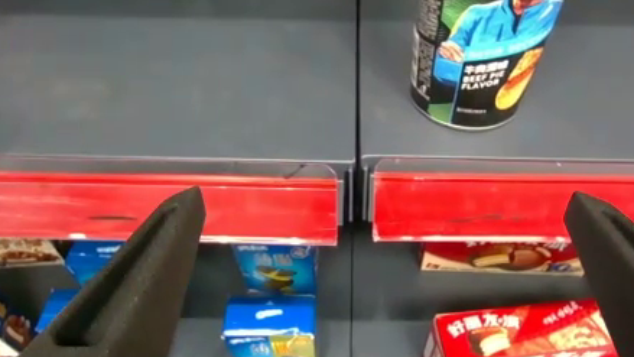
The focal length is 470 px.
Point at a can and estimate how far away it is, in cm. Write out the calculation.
Position in the image: (490, 5)
Edges: (413, 38), (544, 46)
Apparent size = √((544 − 413)² + (46 − 38)²) = 131 px
Physical size ≈ 6.8 cm
Depth = focal length × physical size / apparent size = 470 × 6.8 / 131 = 24.4 cm
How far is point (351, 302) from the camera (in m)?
0.636
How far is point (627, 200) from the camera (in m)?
0.264
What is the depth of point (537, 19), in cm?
23.0
